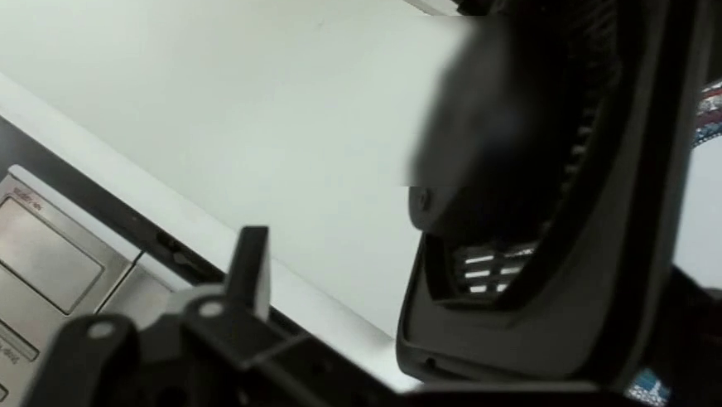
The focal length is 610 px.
the spot at (188, 226) depth (from camera): 290 mm.
estimated depth of the spot at (34, 336): 284 mm.
the spot at (243, 178) distance from viewpoint: 718 mm.
spatial distance the spot at (87, 99) to the spot at (34, 336): 534 mm.
range the spot at (226, 181) to the spot at (188, 226): 436 mm.
depth to the spot at (226, 181): 718 mm.
the spot at (87, 99) distance from lens: 743 mm.
depth at the spot at (250, 288): 126 mm.
